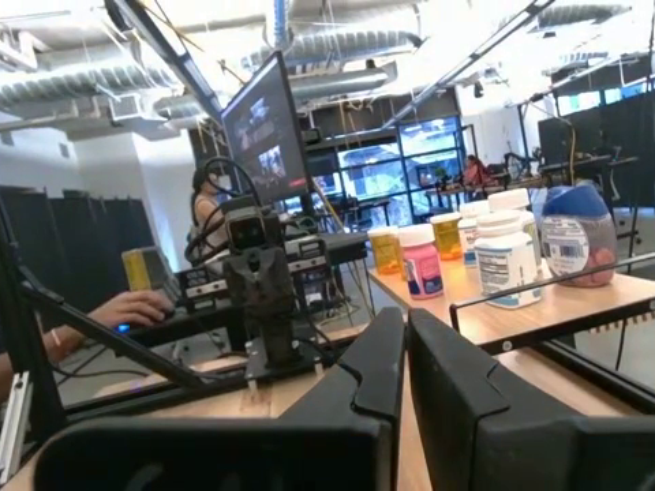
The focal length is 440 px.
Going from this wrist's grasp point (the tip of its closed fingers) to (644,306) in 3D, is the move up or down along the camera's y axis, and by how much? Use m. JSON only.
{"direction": "down", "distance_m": 0.029}

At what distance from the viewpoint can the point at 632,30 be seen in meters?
4.599

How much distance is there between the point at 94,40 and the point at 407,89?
3205mm

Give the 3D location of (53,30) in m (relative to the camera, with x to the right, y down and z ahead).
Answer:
(-2.237, -1.770, 3.832)

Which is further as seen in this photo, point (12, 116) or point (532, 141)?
point (532, 141)

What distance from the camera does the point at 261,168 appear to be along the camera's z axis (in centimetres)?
132.6

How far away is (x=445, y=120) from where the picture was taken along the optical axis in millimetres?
5224

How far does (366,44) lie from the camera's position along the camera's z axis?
4398mm

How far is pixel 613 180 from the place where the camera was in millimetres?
3969

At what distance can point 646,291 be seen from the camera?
342mm

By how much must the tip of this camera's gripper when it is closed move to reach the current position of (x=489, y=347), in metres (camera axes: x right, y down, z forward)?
(0.101, 0.057, 0.213)

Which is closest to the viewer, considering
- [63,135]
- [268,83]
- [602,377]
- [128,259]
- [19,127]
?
[602,377]

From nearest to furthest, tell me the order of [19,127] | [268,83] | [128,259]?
[268,83], [128,259], [19,127]

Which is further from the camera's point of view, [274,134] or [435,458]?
[274,134]

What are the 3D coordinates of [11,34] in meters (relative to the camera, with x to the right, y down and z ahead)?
(-2.516, -1.691, 3.766)

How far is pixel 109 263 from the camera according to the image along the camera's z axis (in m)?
4.431

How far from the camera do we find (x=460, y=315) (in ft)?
1.305

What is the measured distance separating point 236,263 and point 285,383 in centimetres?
25.5

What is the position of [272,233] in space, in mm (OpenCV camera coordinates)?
(-69, -15, 578)

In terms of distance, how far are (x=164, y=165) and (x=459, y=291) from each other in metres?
5.154

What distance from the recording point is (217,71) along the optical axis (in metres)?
4.575

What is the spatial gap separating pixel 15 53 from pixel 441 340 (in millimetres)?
4688

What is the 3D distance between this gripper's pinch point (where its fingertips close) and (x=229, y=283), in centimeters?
45.4

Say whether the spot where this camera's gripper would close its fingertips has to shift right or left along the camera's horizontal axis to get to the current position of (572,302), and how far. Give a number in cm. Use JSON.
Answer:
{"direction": "right", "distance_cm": 19.0}

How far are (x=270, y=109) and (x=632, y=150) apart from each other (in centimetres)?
403.8

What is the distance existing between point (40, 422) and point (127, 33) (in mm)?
4093

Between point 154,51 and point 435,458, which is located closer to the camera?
point 435,458
